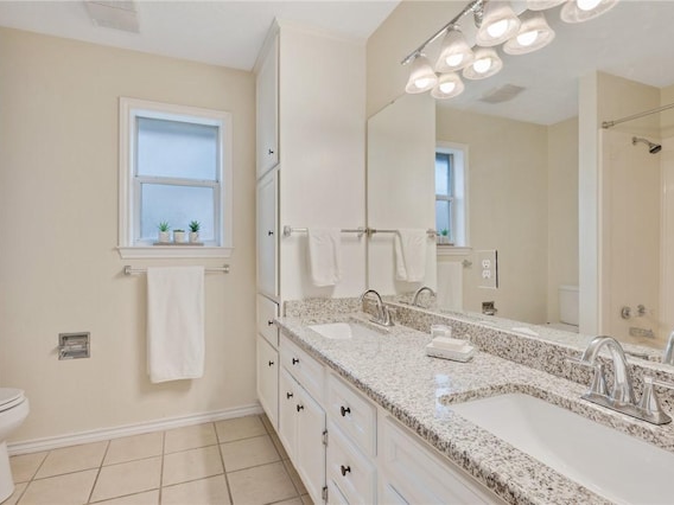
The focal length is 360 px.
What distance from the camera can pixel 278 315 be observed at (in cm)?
212

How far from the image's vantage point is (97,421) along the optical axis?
2.28m

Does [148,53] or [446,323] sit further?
[148,53]

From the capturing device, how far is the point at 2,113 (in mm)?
2051

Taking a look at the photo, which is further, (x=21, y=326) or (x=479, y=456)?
(x=21, y=326)

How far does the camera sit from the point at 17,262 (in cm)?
209

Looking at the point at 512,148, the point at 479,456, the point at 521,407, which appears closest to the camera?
the point at 479,456

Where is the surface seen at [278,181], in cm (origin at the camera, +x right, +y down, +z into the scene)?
(-36, -42, 212)

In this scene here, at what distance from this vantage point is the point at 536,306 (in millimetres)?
1371

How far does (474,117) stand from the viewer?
163 centimetres

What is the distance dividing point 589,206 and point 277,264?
5.00ft

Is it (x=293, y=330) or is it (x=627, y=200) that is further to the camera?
(x=293, y=330)

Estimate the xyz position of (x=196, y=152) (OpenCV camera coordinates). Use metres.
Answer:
(-1.08, -0.76, 2.67)

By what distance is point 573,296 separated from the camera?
1243 millimetres

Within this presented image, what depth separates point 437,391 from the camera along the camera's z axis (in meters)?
1.01

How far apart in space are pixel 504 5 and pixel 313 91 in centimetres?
118

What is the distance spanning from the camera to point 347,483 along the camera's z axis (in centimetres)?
124

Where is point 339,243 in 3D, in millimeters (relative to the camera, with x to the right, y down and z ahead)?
(13, -55, 2199)

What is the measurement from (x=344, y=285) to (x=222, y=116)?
1.54 meters

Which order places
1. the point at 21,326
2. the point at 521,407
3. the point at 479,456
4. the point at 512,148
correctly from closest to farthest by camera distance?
the point at 479,456 → the point at 521,407 → the point at 512,148 → the point at 21,326

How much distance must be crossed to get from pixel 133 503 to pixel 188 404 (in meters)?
0.80

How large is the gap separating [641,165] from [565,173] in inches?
8.5

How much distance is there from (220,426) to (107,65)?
2.57 meters
